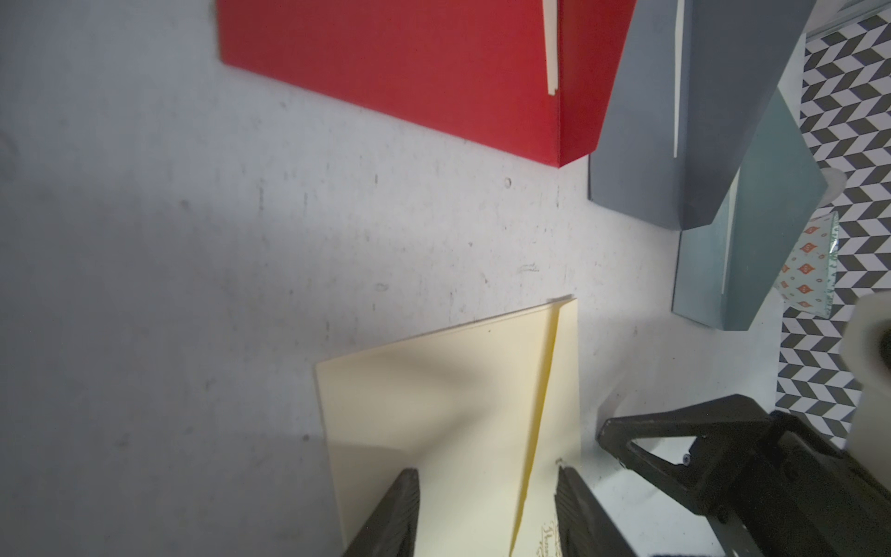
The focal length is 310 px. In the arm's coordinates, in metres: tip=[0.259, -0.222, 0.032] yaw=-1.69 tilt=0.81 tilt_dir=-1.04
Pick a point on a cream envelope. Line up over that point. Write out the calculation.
Cream envelope: at (456, 403)
Spot straight below the gripper: (442, 453)
Gap right in the picture ≈ 0.005 m
Gap up in the picture ≈ 0.015 m
Picture right, in the arm's axes = (cos(yaw), sin(yaw)) = (cos(-1.69), sin(-1.69)) = (-0.119, -0.993)
Picture up, in the arm's axes = (-sin(yaw), cos(yaw)) = (0.993, -0.119)
Move = gap right × picture right + gap up × picture up = 0.005 × (-0.119, -0.993) + 0.015 × (0.993, -0.119) = (0.014, -0.007) m
Target = tip + move = (0.259, -0.222) + (0.014, -0.007) = (0.273, -0.229) m
Length of the move = √(0.014² + (-0.007)²) = 0.016 m
Lined up to begin with (within 0.02 m)? 0.016 < 0.02, so yes
